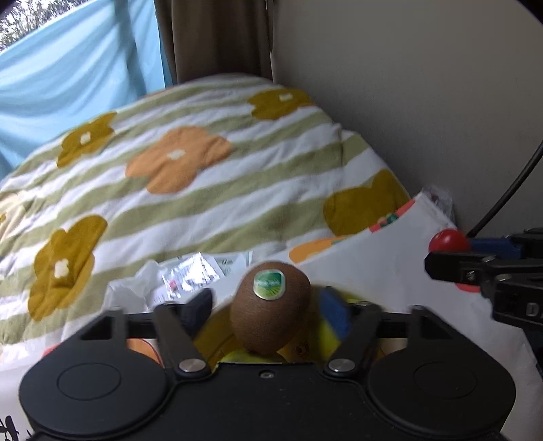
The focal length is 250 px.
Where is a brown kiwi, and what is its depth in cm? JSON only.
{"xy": [264, 325], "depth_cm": 12.6}
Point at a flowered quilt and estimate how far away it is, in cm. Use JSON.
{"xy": [223, 163], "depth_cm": 61.0}
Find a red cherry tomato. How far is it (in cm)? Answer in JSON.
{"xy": [451, 241], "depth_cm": 12.7}
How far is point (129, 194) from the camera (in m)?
0.55
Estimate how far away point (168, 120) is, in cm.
73.2
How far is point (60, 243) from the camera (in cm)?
46.8
